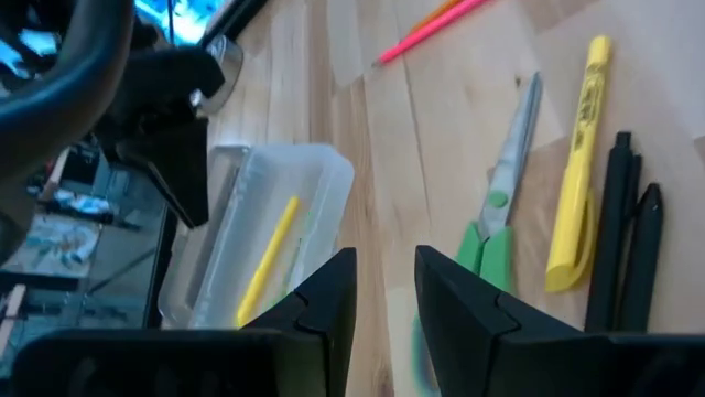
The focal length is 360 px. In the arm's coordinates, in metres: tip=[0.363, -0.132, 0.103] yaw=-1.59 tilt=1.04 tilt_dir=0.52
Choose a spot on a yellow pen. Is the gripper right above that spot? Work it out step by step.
Yellow pen: at (574, 229)
Where the gripper would land: (517, 314)
Offset right in the picture ~ 0.037 m
Offset up in the picture ~ 0.033 m
Picture right, in the arm's axes = (cos(yaw), sin(yaw)) = (cos(-1.59), sin(-1.59)) = (-0.019, -1.000)
Picture up, in the arm's axes = (-sin(yaw), cos(yaw)) = (1.000, -0.019)
Move = offset right * picture right + offset up * picture up = 0.037 * (-0.019, -1.000) + 0.033 * (1.000, -0.019) = (0.032, -0.038) m
Goal = tip + move = (0.363, -0.132) + (0.032, -0.038) = (0.395, -0.170) m
Distance to move = sqrt(0.032**2 + (-0.038)**2) = 0.050 m
Lined up (within 0.02 m)? 0.050 >= 0.02, so no
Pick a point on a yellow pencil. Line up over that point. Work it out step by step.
Yellow pencil: at (258, 281)
Where the gripper would land: (517, 314)
Offset right in the picture ~ -0.222 m
Offset up in the picture ~ 0.056 m
Picture right, in the arm's axes = (cos(yaw), sin(yaw)) = (cos(-1.59), sin(-1.59)) = (-0.019, -1.000)
Picture up, in the arm's axes = (-sin(yaw), cos(yaw)) = (1.000, -0.019)
Move = offset right * picture right + offset up * picture up = -0.222 * (-0.019, -1.000) + 0.056 * (1.000, -0.019) = (0.060, 0.221) m
Goal = tip + move = (0.363, -0.132) + (0.060, 0.221) = (0.423, 0.089) m
Distance to move = sqrt(0.060**2 + 0.221**2) = 0.229 m
Lined up before moving (within 0.02 m)? 0.229 >= 0.02, so no
